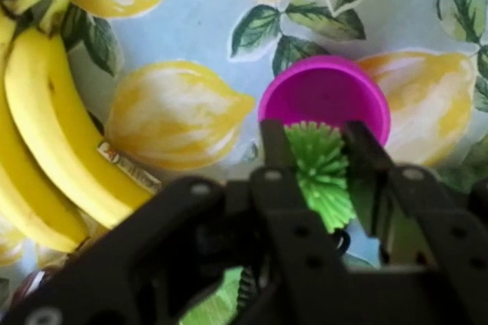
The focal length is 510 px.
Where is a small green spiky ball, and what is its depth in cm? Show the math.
Pixel: (321, 172)
Edges: (311, 122), (337, 229)
Size in pixels = sqrt((337 - 311)^2 + (229 - 122)^2) = 110 px
Actual size: about 3.6 cm
Depth = focal length * actual size / size in pixels = 510 * 3.6 / 110 = 16.7 cm
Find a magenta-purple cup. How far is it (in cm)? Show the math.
Pixel: (324, 87)
Edges: (270, 83), (387, 107)
Size in pixels = sqrt((387 - 270)^2 + (107 - 83)^2) = 119 px
Actual size: about 5.5 cm
Depth = focal length * actual size / size in pixels = 510 * 5.5 / 119 = 23.6 cm
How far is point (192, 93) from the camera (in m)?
0.284
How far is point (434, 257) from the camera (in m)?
0.092
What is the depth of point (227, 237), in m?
0.119
